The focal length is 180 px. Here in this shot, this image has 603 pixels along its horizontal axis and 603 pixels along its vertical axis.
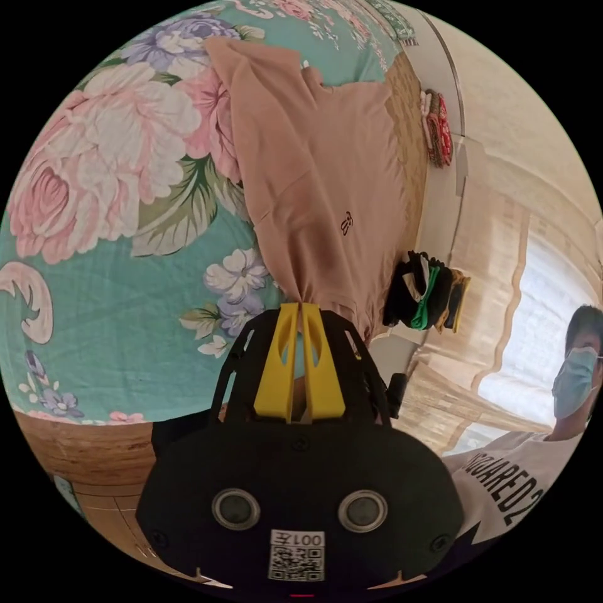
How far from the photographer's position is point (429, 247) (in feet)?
4.167

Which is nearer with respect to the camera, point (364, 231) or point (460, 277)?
point (364, 231)

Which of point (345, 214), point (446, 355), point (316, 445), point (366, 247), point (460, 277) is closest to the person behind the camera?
point (316, 445)

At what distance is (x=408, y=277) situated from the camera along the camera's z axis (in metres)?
0.875

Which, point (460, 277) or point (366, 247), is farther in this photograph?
point (460, 277)

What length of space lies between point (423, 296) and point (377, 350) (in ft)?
3.399

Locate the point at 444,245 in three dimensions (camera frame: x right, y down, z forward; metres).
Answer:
(1.215, -0.537, 1.201)

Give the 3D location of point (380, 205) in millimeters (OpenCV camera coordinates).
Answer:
(235, -311, 464)

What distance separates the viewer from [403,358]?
1.560 metres

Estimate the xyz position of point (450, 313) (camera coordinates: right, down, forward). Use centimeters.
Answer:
(77.5, 3.2, 75.7)

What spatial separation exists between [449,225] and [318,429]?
187.4 centimetres

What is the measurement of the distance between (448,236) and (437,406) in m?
1.571

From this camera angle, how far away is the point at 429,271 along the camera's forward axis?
0.827 metres

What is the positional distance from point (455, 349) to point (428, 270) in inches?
39.64

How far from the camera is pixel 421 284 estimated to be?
829 millimetres

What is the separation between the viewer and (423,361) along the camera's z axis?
141.7cm

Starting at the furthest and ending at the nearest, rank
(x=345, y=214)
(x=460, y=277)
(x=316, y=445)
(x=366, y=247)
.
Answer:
(x=460, y=277)
(x=366, y=247)
(x=345, y=214)
(x=316, y=445)

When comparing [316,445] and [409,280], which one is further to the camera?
[409,280]

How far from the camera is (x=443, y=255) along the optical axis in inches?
47.52

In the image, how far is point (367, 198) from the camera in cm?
37.6

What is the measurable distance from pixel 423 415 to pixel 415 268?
145.2cm

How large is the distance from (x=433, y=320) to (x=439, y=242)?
2.893 feet

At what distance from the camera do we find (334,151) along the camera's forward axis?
0.763 ft
